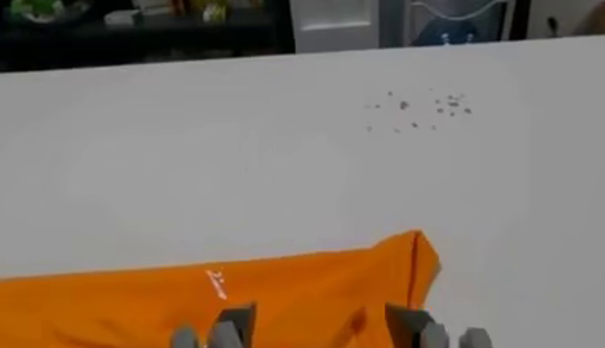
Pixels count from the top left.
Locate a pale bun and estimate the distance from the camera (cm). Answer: Not in this picture.
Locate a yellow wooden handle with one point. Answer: Not found.
